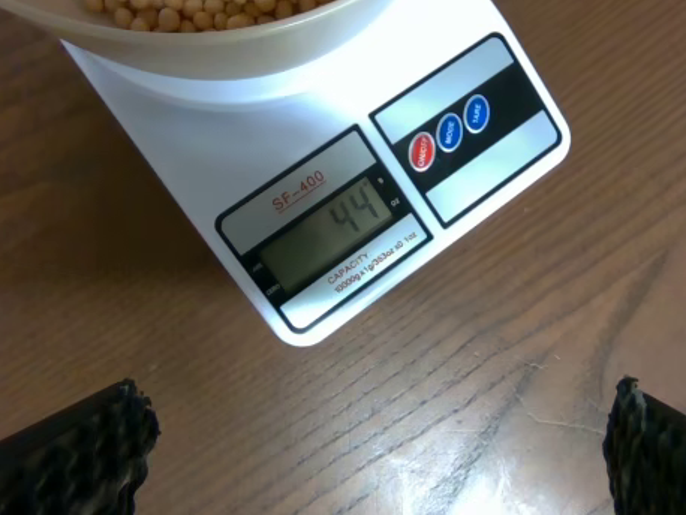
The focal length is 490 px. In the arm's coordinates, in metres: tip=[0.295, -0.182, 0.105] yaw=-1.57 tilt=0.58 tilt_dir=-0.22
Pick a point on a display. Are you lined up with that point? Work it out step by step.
Display: at (312, 246)
Going straight down, the gripper lands at: (344, 355)
Offset right in the picture ≈ -0.014 m
Offset up in the picture ≈ 0.044 m
Picture right, in the arm's axes = (cos(yaw), sin(yaw)) = (cos(-1.57), sin(-1.57)) = (0.001, -1.000)
Picture up, in the arm's axes = (-sin(yaw), cos(yaw)) = (1.000, 0.001)
Move = offset right × picture right + offset up × picture up = -0.014 × (0.001, -1.000) + 0.044 × (1.000, 0.001) = (0.044, 0.014) m
Goal = tip + move = (0.295, -0.182) + (0.044, 0.014) = (0.339, -0.168) m
Length of the move = √(0.044² + 0.014²) = 0.046 m
Lined up (within 0.02 m)? 0.046 ≥ 0.02, so no
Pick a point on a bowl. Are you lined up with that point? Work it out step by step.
Bowl: at (255, 51)
Going straight down, the gripper lands at: (344, 355)
Offset right in the picture ≈ -0.028 m
Offset up in the picture ≈ 0.084 m
Picture right, in the arm's axes = (cos(yaw), sin(yaw)) = (cos(-1.57), sin(-1.57)) = (0.001, -1.000)
Picture up, in the arm's axes = (-sin(yaw), cos(yaw)) = (1.000, 0.001)
Move = offset right × picture right + offset up × picture up = -0.028 × (0.001, -1.000) + 0.084 × (1.000, 0.001) = (0.084, 0.028) m
Goal = tip + move = (0.295, -0.182) + (0.084, 0.028) = (0.379, -0.154) m
Length of the move = √(0.084² + 0.028²) = 0.089 m
Lined up (within 0.02 m)? 0.089 ≥ 0.02, so no
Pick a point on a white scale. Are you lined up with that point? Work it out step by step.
White scale: at (336, 163)
Going straight down, the gripper lands at: (344, 355)
Offset right in the picture ≈ -0.005 m
Offset up in the picture ≈ 0.077 m
Picture right, in the arm's axes = (cos(yaw), sin(yaw)) = (cos(-1.57), sin(-1.57)) = (0.001, -1.000)
Picture up, in the arm's axes = (-sin(yaw), cos(yaw)) = (1.000, 0.001)
Move = offset right × picture right + offset up × picture up = -0.005 × (0.001, -1.000) + 0.077 × (1.000, 0.001) = (0.077, 0.005) m
Goal = tip + move = (0.295, -0.182) + (0.077, 0.005) = (0.372, -0.177) m
Length of the move = √(0.077² + 0.005²) = 0.077 m
Lined up (within 0.02 m)? 0.077 ≥ 0.02, so no
